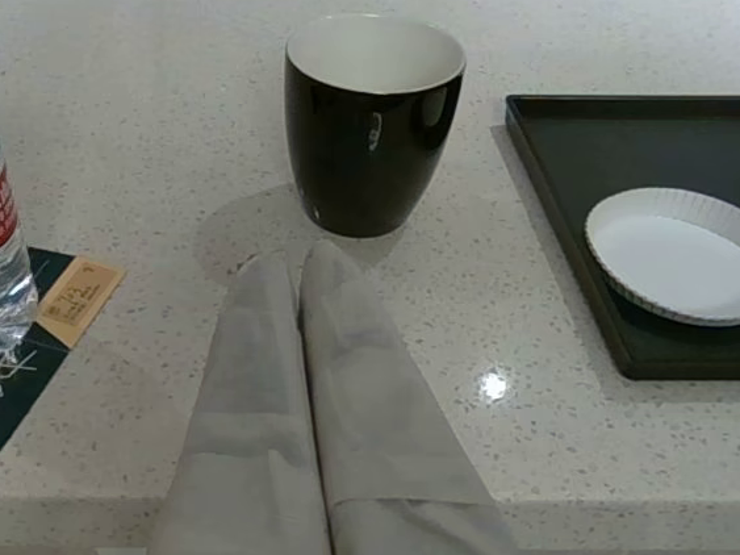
Depth of the mug at x=372, y=120 from the viewer? Give it in inches. Round it. Number only. 17
Distance from the point at x=490, y=314 to the mug at x=372, y=120? Give it in inches. Round it. Number only. 5
From where this photo was taken, how far away is the point at x=116, y=154? Give it in inches. Round it. Number only. 21
Depth comparison between the point at x=685, y=188 and the point at x=490, y=314: which is farther? point at x=685, y=188
Is the camera closer to the point at x=514, y=426 than to the point at x=397, y=42? Answer yes or no. Yes
what is distance of the point at x=483, y=430 to the camera
Give it in inches. Round it. Number only. 15
Next, the distance between the point at x=116, y=154 and the point at x=685, y=188. Give it in inches. Round it. Number only. 14
What's the distance to the point at x=47, y=287 from the camera position? Give it in inches. Round it. Number only. 17
